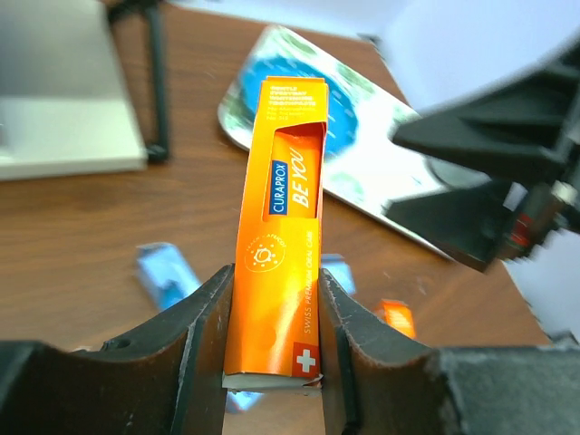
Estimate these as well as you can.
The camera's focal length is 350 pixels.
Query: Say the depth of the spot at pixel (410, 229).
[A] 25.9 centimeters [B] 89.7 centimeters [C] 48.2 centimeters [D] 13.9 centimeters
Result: [A]
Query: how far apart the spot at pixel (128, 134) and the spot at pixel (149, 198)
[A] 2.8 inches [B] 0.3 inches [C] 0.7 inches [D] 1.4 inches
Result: [A]
